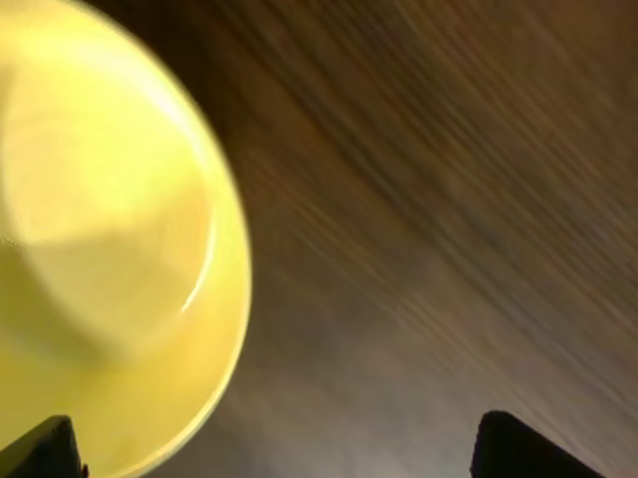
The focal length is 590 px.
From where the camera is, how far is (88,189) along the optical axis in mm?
160

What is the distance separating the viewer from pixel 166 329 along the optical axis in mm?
169

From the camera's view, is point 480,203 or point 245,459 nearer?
point 480,203

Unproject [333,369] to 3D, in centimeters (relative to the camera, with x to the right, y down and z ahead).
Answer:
(0.4, 3.9, 17.4)

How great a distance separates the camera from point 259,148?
15.7cm

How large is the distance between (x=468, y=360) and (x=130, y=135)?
11.4cm

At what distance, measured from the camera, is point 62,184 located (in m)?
0.160

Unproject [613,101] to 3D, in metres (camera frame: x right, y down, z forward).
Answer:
(0.074, -0.034, 0.150)

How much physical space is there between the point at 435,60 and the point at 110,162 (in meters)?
0.090

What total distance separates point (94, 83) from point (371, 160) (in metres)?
0.077

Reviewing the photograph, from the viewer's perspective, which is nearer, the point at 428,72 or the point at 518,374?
the point at 428,72

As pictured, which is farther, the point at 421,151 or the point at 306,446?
the point at 306,446

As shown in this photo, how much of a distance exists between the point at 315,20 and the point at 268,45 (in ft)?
0.044

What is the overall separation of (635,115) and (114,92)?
0.441 ft

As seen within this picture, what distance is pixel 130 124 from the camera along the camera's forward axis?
155 millimetres

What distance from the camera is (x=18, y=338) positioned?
16.9 cm

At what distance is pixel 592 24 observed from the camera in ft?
0.477

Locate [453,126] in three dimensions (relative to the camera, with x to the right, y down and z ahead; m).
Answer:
(0.035, -0.029, 0.153)

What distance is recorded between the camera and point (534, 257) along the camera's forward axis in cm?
16.2

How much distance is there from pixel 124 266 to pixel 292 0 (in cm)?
8.6

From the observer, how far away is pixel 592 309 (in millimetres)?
165
